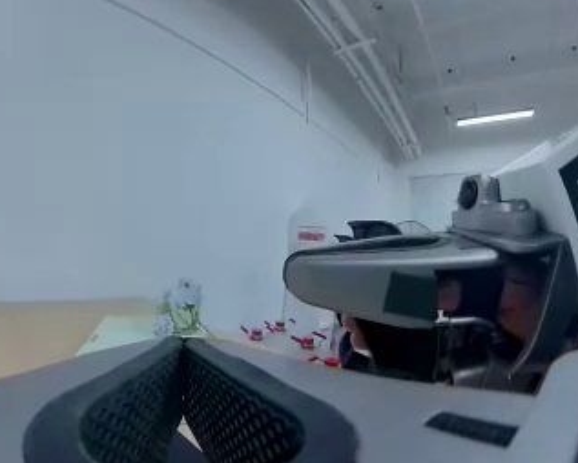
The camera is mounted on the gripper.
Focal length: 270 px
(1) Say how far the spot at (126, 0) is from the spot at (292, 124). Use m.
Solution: 1.48 m
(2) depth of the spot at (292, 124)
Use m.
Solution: It's roughly 2.12 m from the lens.
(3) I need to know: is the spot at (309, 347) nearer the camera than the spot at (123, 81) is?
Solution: No.
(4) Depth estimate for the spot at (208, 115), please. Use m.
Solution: Around 1.34 m.
